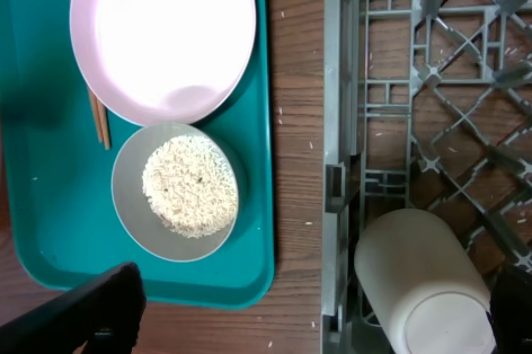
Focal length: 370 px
Suppose the image were accidentally flipped top-to-bottom. On which side of centre would the teal tray located at (72,239) then be, right or left? left
To drag the teal tray located at (72,239) toward the centre of the photo, which way should it be pulled, left or right? right
